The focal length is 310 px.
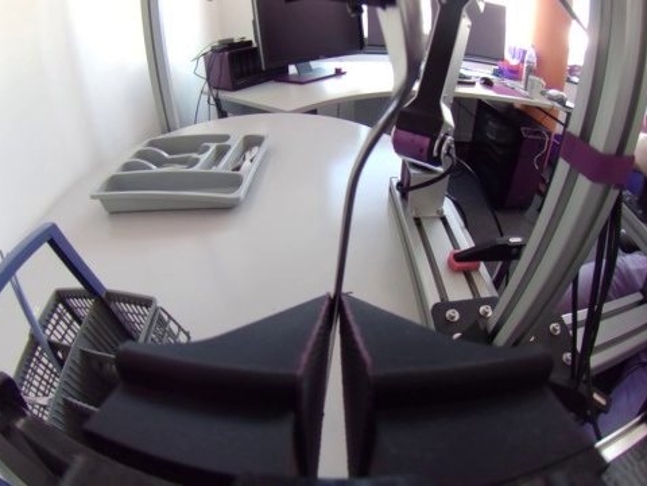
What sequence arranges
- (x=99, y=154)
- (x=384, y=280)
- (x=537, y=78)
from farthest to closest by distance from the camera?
(x=537, y=78)
(x=99, y=154)
(x=384, y=280)

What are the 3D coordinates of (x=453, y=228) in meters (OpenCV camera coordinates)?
(0.181, -0.018, 0.400)

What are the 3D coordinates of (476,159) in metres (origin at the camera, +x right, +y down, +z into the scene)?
(1.083, -0.574, 1.913)

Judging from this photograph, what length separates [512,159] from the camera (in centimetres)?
143.3

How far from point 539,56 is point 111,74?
7.854 feet

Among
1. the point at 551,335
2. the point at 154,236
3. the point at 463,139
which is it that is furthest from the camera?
the point at 463,139

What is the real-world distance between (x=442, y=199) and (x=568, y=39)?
6.926ft

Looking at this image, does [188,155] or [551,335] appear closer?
[551,335]

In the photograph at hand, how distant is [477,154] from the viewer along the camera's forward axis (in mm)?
1879

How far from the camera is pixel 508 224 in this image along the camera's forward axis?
5.045 feet

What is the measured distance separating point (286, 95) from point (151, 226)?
86.3 centimetres

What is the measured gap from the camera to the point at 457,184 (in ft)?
6.108

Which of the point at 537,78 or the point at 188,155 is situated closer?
the point at 188,155

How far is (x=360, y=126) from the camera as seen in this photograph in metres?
0.807

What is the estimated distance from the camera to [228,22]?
5.582 feet

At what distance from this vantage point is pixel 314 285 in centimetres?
39.0

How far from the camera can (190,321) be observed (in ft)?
1.148

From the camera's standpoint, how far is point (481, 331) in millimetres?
217

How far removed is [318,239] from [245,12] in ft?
6.824

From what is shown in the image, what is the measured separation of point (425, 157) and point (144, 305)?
14.78 inches

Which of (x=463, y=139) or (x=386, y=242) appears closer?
(x=386, y=242)

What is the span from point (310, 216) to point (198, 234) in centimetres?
19.0

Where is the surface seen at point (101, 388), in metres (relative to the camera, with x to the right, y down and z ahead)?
(-0.203, 0.137, 0.202)
